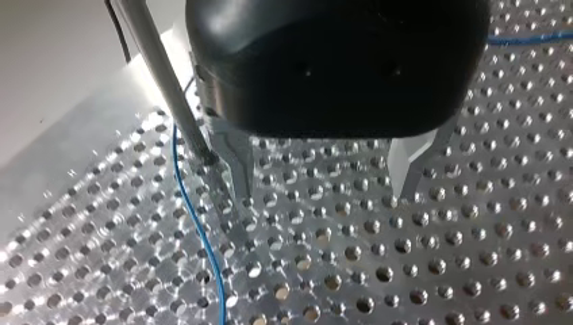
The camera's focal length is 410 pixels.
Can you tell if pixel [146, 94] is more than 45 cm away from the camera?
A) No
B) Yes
A)
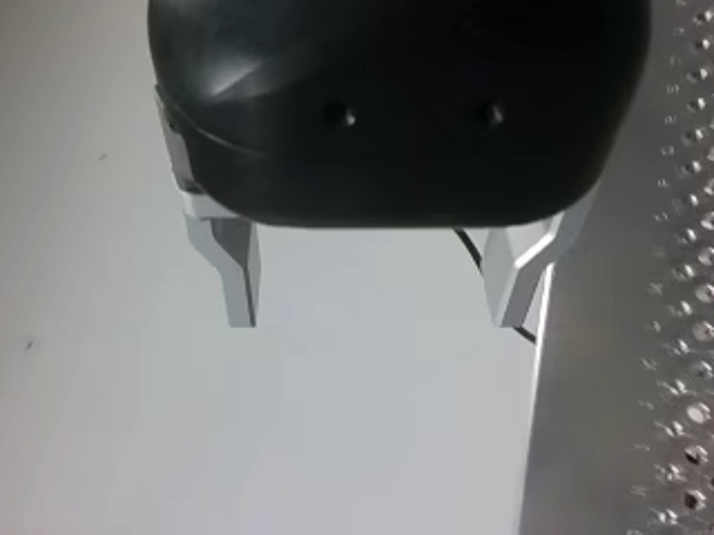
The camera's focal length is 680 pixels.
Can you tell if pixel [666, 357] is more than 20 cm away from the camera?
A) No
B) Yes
B)
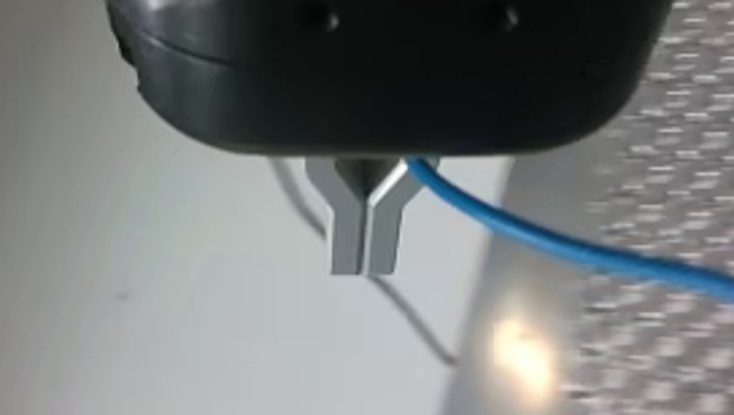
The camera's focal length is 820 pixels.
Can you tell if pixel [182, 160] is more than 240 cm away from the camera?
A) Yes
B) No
B)
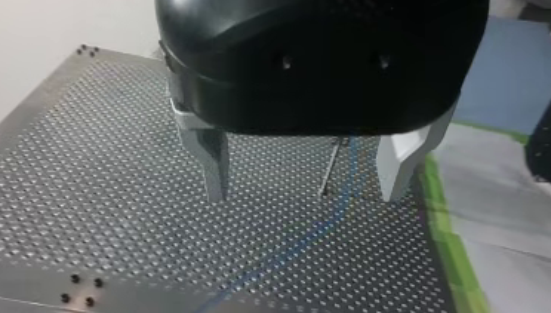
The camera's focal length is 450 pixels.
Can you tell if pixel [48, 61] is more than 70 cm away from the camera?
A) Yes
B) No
A)
